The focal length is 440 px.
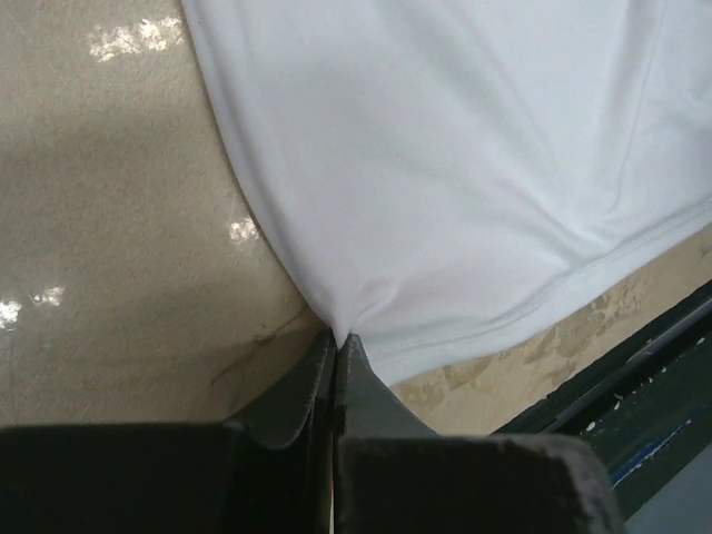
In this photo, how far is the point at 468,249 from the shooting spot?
0.543 ft

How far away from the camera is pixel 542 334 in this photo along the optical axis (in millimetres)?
211

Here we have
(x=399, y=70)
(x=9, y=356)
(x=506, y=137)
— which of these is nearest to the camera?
(x=9, y=356)

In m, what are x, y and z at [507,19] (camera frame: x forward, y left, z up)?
(0.147, -0.050, 0.086)

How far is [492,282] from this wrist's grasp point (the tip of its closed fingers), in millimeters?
69

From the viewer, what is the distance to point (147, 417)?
0.129 metres

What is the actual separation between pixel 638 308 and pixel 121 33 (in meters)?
0.272

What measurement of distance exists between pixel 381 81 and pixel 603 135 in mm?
112

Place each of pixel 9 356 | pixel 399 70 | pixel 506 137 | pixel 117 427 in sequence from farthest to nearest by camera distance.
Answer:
1. pixel 506 137
2. pixel 399 70
3. pixel 9 356
4. pixel 117 427

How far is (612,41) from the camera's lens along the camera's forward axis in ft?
0.569

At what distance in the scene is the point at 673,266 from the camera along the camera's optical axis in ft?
0.834

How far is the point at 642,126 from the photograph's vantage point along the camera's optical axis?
0.637 ft

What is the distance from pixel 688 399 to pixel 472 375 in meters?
0.215

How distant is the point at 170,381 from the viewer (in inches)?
5.09

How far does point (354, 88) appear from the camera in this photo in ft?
0.416

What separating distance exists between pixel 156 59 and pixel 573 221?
167 millimetres

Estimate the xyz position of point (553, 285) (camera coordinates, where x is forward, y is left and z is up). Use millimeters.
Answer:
(195, -86, -7)

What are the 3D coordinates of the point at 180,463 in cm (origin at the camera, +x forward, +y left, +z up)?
(3.1, 1.3, -1.4)

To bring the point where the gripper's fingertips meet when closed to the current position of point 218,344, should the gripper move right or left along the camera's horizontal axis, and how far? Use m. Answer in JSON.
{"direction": "left", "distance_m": 0.036}

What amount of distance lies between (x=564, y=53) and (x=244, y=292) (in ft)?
0.483

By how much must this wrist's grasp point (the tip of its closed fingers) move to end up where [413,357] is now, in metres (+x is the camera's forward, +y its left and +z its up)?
(0.020, -0.028, -0.009)

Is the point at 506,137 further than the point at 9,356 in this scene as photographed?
Yes

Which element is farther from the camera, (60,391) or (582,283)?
(582,283)

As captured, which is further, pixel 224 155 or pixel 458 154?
pixel 458 154

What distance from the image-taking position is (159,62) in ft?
0.345

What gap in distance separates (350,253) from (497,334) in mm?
83

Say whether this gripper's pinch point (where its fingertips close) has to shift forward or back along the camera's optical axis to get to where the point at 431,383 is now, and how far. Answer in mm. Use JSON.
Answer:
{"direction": "forward", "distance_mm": 34}
